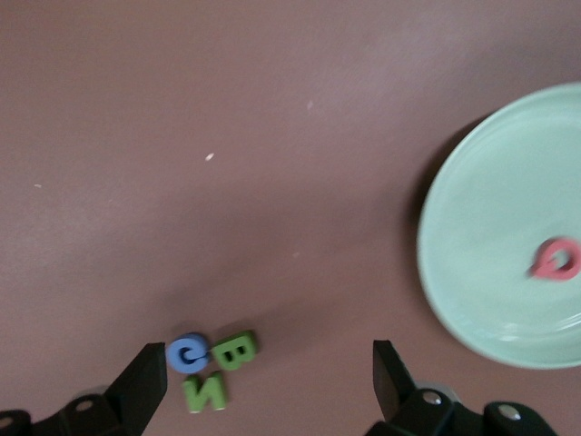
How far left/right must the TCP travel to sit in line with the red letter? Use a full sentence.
The sideways correction needed to align the end effector with the red letter is 210 millimetres to the right.
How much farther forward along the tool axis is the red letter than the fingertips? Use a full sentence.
The along-axis distance from the fingertips to the red letter works out to 100 millimetres.
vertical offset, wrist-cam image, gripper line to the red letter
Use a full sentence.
In the eye-in-hand camera, the up/down gap between the gripper's aim and the red letter is 18 millimetres up.
